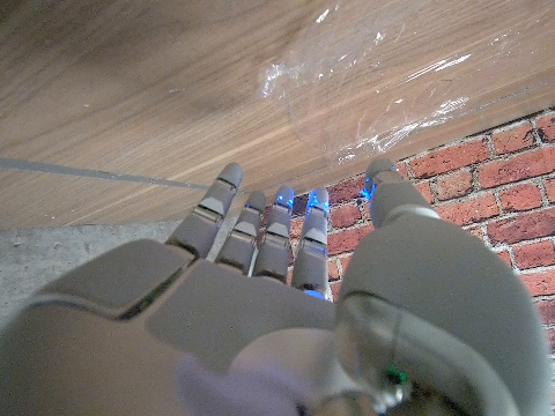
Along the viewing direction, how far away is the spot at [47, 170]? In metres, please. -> About 0.26 metres
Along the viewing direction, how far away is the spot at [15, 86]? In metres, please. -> About 0.16 metres
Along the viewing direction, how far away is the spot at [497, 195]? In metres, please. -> About 0.63 metres
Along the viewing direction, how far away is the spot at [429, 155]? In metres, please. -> About 0.69 metres
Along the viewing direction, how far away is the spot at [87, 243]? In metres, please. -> About 0.48 metres
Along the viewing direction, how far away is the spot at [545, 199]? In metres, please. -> About 0.59 metres
